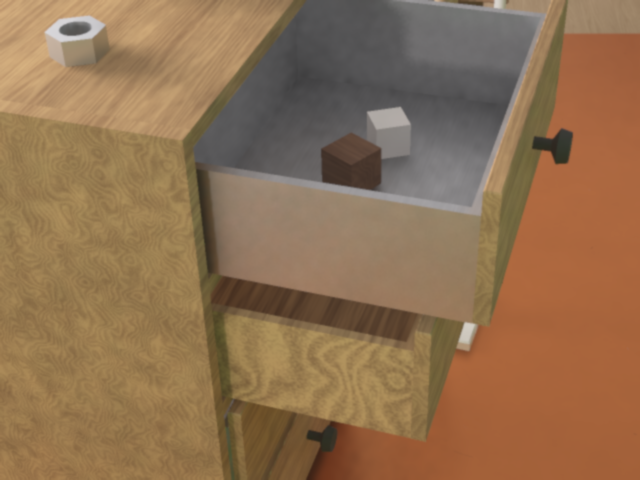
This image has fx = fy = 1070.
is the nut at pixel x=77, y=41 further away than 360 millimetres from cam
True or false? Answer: True.
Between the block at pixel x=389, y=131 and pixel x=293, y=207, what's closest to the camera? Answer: Pixel x=293, y=207.
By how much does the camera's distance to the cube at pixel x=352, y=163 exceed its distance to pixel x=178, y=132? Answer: Approximately 133 millimetres.
